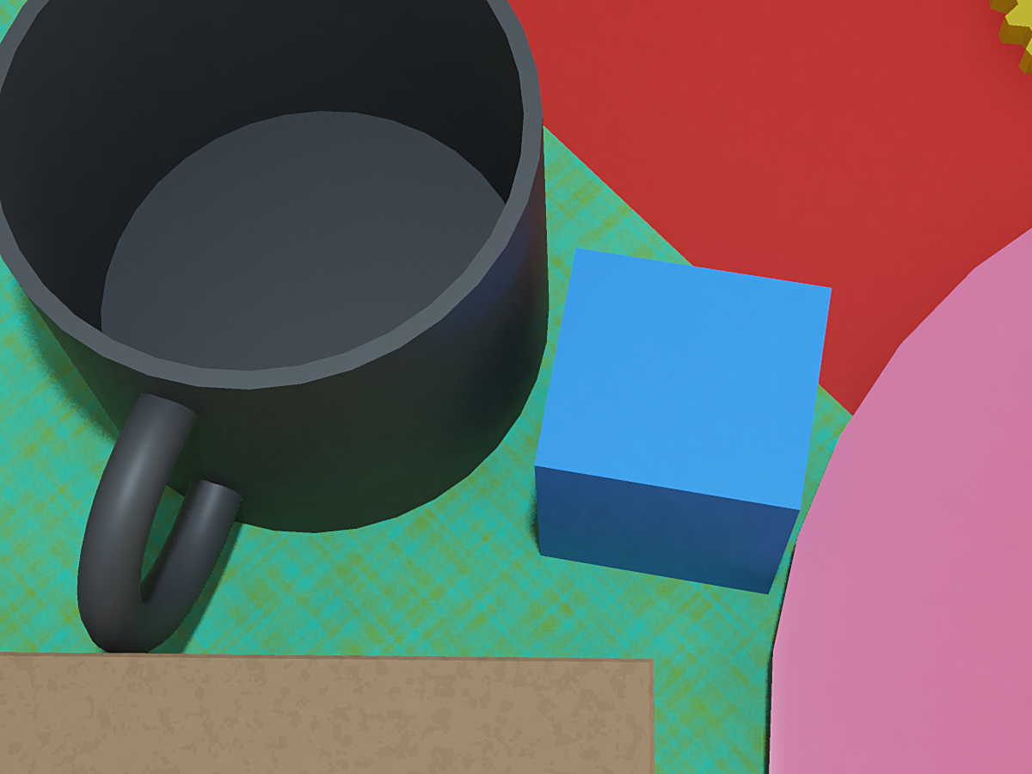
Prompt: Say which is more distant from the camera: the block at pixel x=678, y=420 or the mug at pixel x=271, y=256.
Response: mug

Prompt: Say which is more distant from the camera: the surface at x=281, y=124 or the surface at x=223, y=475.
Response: surface at x=281, y=124

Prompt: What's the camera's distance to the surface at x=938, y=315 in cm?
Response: 36.2

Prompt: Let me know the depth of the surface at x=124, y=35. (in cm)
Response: 34.5

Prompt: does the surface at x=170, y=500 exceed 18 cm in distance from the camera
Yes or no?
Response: yes

